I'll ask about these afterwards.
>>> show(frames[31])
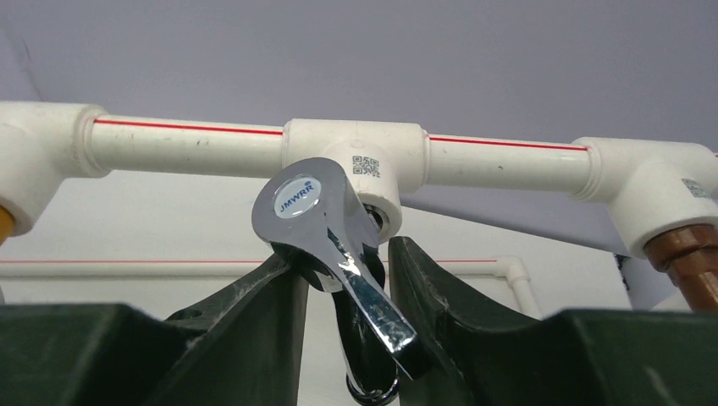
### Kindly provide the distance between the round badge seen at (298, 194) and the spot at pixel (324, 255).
approx 2.3 cm

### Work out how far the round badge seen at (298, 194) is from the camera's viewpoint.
The depth is 10.9 cm.

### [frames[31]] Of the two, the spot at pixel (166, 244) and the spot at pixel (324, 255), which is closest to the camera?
That would be the spot at pixel (324, 255).

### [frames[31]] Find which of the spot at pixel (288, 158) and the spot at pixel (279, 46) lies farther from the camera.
It's the spot at pixel (279, 46).

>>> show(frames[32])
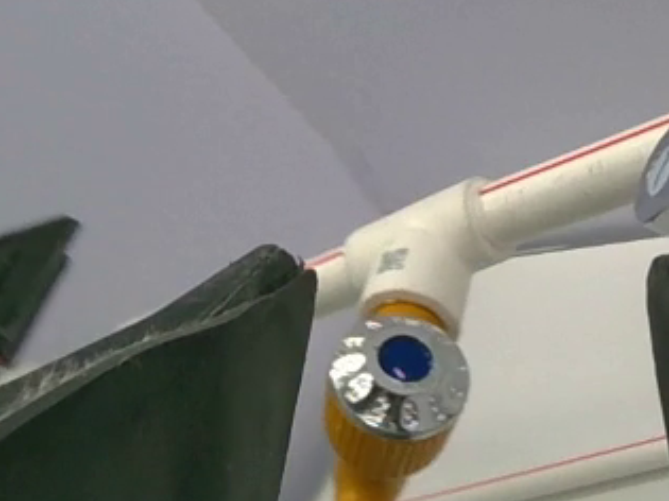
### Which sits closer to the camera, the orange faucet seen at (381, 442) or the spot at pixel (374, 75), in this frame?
I'd say the orange faucet seen at (381, 442).

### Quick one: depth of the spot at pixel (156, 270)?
Around 92.8 cm.

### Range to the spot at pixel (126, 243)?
That's 91.1 cm.

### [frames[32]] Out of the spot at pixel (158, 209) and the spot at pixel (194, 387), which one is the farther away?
Probably the spot at pixel (158, 209).

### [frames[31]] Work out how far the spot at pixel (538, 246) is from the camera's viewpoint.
It's roughly 65.2 cm from the lens.

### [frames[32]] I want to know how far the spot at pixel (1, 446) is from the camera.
7.2 cm or so.

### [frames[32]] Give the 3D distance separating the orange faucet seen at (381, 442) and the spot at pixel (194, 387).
About 15.5 cm.

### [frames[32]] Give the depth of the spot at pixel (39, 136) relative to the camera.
86.8 cm or so.

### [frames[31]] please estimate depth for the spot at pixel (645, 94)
The depth is 46.0 cm.

